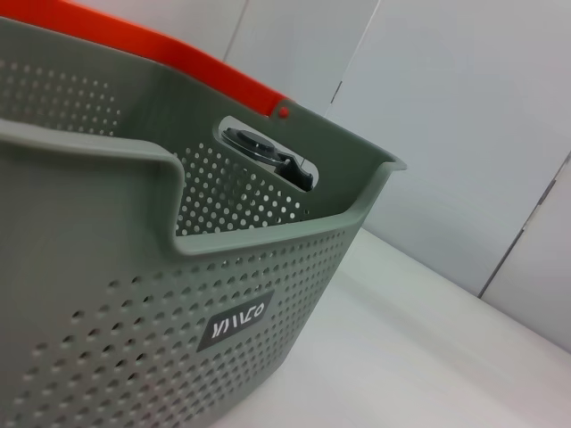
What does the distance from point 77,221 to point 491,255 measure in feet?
2.71

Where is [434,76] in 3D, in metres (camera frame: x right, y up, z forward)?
(0.255, 0.233, 0.900)

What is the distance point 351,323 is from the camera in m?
0.59

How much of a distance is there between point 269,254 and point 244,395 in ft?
0.48

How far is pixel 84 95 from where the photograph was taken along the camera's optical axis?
0.44m

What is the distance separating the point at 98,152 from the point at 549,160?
0.83 metres

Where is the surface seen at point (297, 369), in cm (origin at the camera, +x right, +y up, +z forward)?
(1.5, -12.8, 45.9)

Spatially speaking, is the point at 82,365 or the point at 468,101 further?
the point at 468,101

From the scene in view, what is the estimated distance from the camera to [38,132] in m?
0.13

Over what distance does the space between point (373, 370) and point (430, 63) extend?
0.58 metres

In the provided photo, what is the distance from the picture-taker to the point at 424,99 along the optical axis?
35.90 inches

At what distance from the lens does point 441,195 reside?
91.1 centimetres

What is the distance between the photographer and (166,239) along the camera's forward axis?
0.608 ft

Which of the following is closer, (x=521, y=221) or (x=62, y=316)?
(x=62, y=316)

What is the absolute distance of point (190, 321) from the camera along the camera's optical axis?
0.781ft

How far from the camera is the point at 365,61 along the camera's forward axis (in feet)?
3.12

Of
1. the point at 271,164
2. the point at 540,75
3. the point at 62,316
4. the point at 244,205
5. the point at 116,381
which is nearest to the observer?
the point at 62,316

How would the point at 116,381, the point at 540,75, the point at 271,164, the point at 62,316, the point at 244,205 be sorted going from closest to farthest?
1. the point at 62,316
2. the point at 116,381
3. the point at 244,205
4. the point at 271,164
5. the point at 540,75

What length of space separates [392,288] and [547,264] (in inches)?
10.82

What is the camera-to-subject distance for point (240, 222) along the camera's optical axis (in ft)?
1.59

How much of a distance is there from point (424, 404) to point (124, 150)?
0.43 meters

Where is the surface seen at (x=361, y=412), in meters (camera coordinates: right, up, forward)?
(0.066, -0.158, 0.444)

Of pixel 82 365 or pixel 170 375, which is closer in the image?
pixel 82 365
